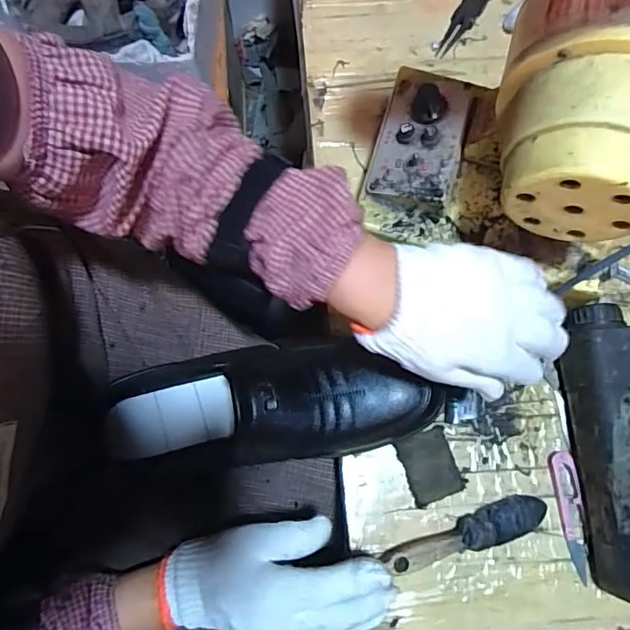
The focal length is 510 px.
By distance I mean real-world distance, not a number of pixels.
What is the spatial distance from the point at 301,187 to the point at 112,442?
0.861 feet

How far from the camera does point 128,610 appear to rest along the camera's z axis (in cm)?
36.9

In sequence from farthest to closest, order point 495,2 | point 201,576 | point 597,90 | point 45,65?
1. point 495,2
2. point 201,576
3. point 597,90
4. point 45,65

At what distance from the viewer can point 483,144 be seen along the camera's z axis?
0.420 m

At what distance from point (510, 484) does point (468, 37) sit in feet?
1.495

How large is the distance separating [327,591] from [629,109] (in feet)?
1.171

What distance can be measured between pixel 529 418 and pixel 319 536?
0.208m

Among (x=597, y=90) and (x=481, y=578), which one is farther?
(x=481, y=578)

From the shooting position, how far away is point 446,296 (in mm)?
309

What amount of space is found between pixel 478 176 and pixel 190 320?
0.951 ft

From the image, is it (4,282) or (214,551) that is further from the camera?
(214,551)

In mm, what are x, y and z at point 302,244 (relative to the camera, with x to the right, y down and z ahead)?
(-7, -42, 301)

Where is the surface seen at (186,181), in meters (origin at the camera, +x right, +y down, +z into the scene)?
(-0.075, -0.077, 0.293)

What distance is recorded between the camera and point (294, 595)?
1.157 feet

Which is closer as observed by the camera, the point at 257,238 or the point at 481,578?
the point at 257,238

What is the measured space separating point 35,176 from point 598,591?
0.500m

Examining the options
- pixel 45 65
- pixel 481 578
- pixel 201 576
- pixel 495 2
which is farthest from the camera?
pixel 495 2

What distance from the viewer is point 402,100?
444mm

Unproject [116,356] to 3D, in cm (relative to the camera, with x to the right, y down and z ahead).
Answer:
(-17.1, 3.6, 43.6)

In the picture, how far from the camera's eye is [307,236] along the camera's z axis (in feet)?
0.985

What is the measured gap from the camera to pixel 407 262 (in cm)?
31.8

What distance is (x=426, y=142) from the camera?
1.381 ft

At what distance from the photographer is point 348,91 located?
1.726 ft
